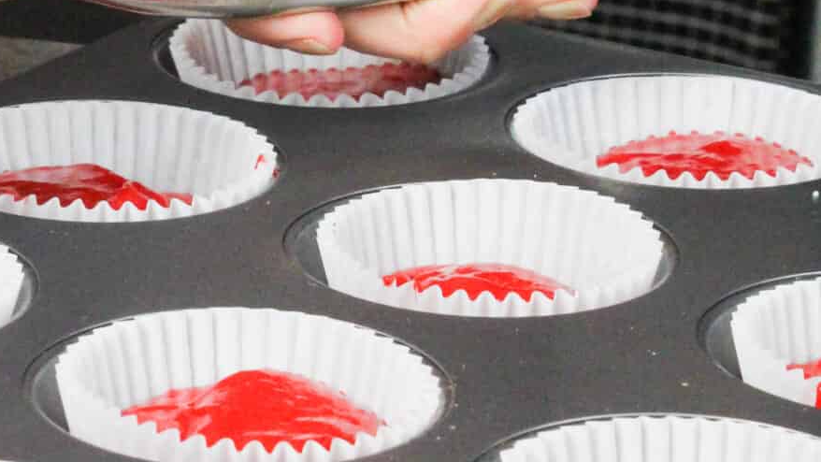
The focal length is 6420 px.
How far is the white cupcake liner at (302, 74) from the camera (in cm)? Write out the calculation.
Opposite edges: (167, 50), (489, 70)
Physical span ≈ 7.3 cm
Span in pixels = √((489 - 167)² + (70 - 50)²) = 323 px
Depth = focal length · physical span / span in pixels = 6420 · 7.3 / 323 = 145.1 cm
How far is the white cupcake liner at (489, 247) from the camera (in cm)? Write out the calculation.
Opposite edges: (317, 247), (665, 247)
Physical span ≈ 7.3 cm
Span in pixels = 665 - 317 = 348 px
Depth = focal length · physical span / span in pixels = 6420 · 7.3 / 348 = 134.7 cm
